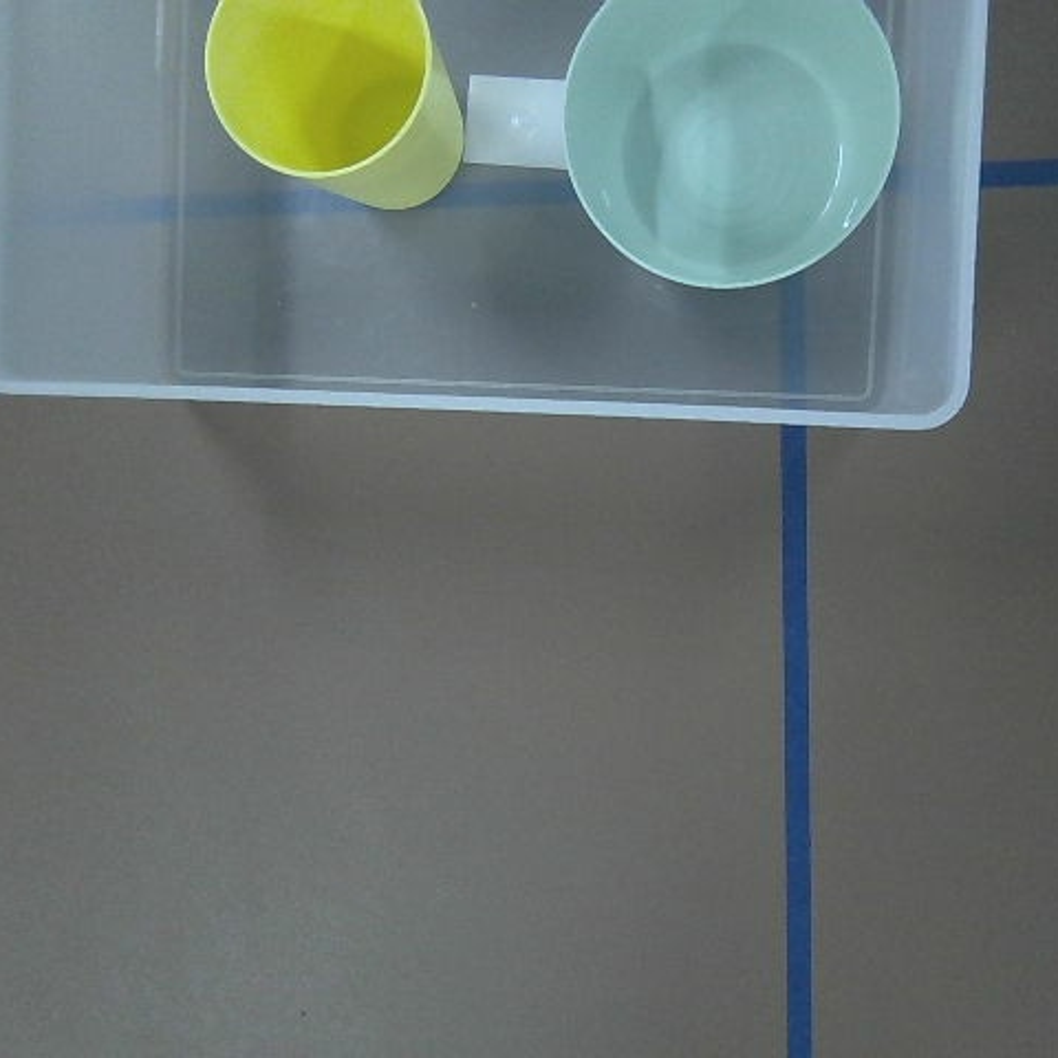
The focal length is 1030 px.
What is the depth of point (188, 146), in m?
0.426
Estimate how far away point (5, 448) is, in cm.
43.9
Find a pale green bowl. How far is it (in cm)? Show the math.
Pixel: (728, 122)
Edge pixels: (567, 144), (895, 144)
Size in the image = 895 - 567 = 328 px
Actual size ≈ 11.8 cm
Depth = focal length * actual size / size in the image = 1030 * 11.8 / 328 = 37.1 cm
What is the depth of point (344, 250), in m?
0.423
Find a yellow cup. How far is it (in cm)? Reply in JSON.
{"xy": [331, 89], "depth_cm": 40.4}
